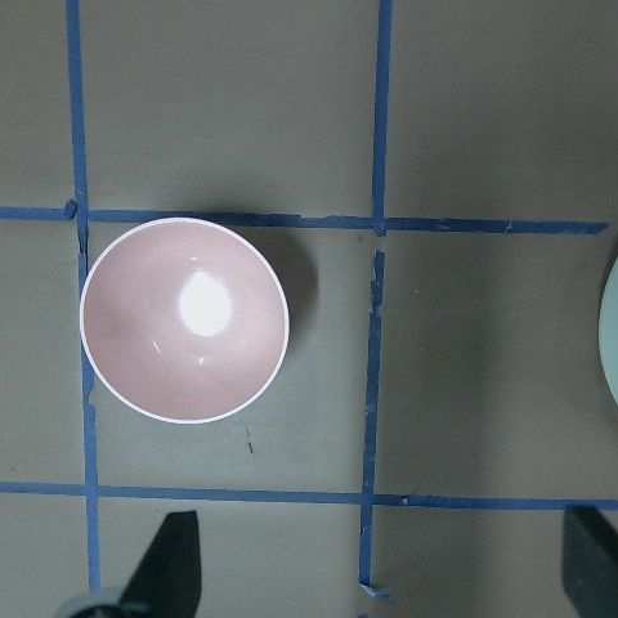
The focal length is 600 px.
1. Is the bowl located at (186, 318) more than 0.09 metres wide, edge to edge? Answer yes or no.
Yes.
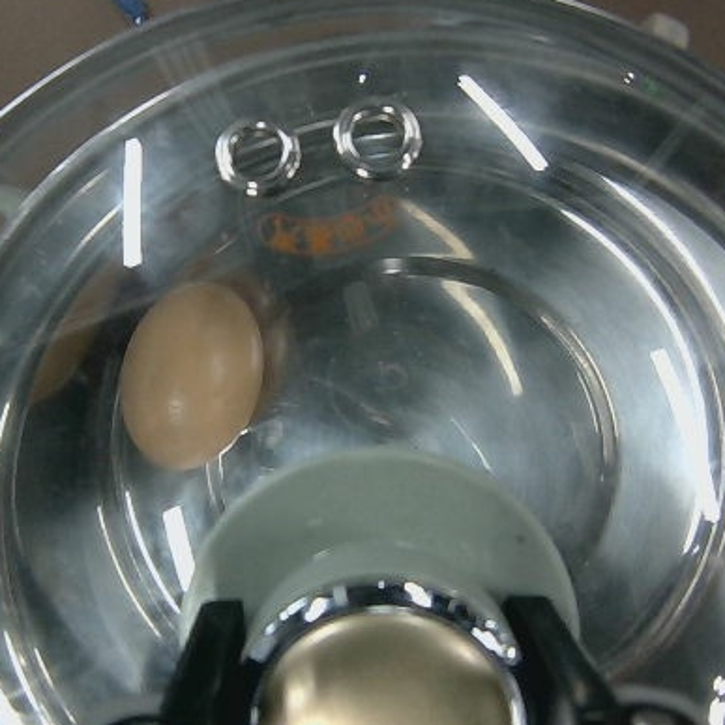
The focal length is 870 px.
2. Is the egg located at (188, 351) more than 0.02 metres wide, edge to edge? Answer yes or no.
Yes.
